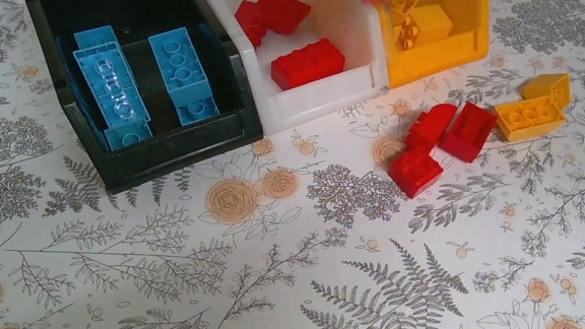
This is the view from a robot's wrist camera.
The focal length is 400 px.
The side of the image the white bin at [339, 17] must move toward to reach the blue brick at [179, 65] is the left.
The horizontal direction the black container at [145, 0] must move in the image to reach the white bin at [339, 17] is right.
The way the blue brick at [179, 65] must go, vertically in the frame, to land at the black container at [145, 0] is up.
